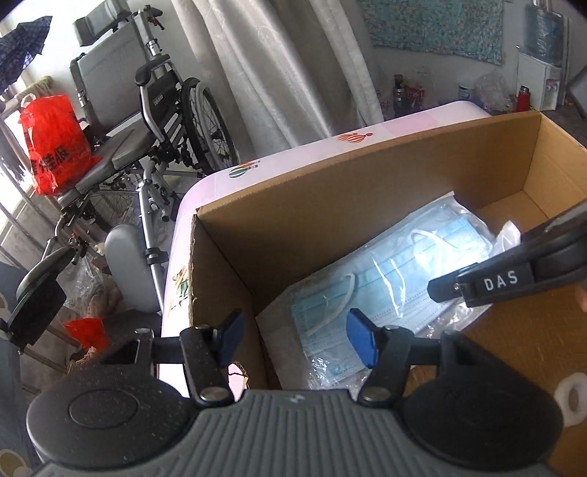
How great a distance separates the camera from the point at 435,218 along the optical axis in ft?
0.816

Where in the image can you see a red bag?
(55, 143)

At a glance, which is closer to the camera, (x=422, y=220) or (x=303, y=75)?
(x=422, y=220)

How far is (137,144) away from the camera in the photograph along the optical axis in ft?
2.020

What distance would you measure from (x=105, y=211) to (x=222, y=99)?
0.686 meters

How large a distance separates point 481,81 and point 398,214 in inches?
65.27

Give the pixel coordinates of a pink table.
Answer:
[367, 136]

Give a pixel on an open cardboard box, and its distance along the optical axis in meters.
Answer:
(330, 206), 0.228 meters

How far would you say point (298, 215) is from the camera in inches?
8.92

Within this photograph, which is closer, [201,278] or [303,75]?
[201,278]

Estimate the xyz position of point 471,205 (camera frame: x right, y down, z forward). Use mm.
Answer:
(211, -52, 274)

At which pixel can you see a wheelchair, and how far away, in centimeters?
(147, 121), 61.7 centimeters

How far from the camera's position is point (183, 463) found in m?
0.036

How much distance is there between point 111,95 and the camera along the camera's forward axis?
0.803 meters

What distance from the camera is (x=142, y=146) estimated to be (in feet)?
2.043

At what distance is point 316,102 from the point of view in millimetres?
704

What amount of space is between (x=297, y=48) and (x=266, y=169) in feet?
1.506

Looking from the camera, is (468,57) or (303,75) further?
(468,57)

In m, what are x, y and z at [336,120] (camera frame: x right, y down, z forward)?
(0.129, -0.412, 0.796)

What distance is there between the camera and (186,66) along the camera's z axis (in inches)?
33.38

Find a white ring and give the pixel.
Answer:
(571,400)

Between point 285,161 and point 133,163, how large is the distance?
0.505 meters
